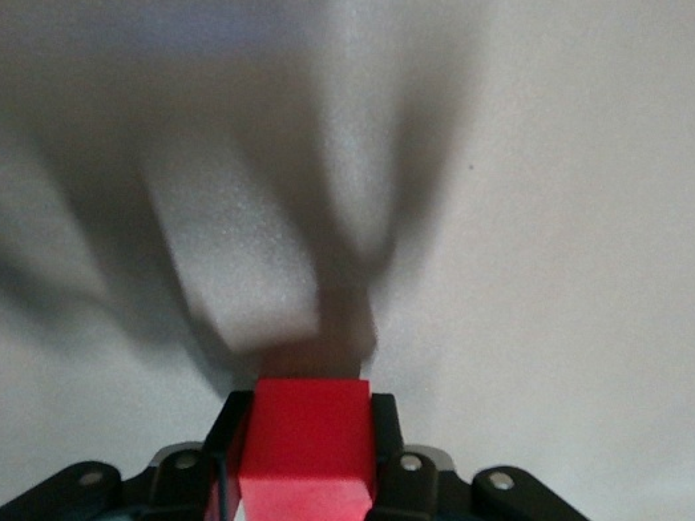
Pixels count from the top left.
<question>Tell me how far into the scene point (530, 449) sits, measured from the camera. Measure in cm.</question>
<answer>23.1</answer>
<question>Tell me how far into the scene point (424, 509) sits, measured from the camera. Measure in cm.</question>
<answer>9.8</answer>
<question>Tell me how far into the scene point (8, 227) sits, measured from the camera. Measure in cm.</question>
<answer>10.9</answer>
<question>Tell me how far into the scene point (161, 250) sits, measured from the camera. Measure in cm.</question>
<answer>12.1</answer>
<question>Tell me how far into the scene point (521, 326) sits, measured from the camera. Measure in cm.</question>
<answer>17.0</answer>
